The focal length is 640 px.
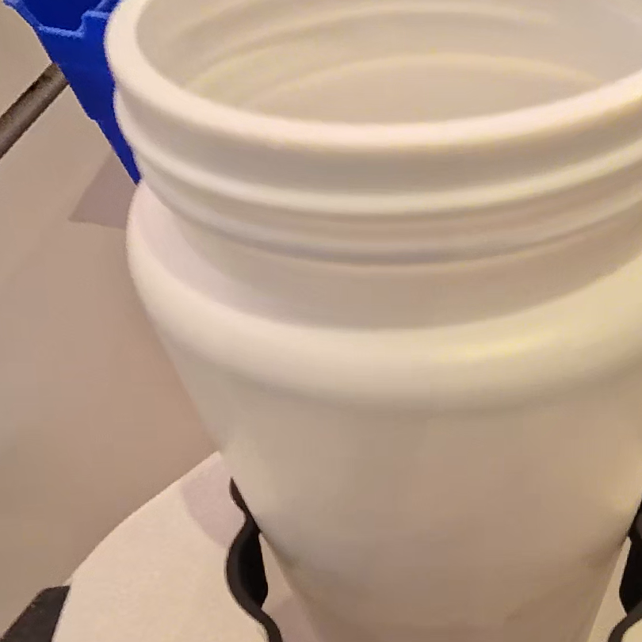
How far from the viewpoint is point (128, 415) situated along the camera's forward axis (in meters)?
0.31

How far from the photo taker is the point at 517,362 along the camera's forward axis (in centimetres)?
5.8

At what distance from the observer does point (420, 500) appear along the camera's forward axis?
0.07 meters

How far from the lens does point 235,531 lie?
0.322 feet
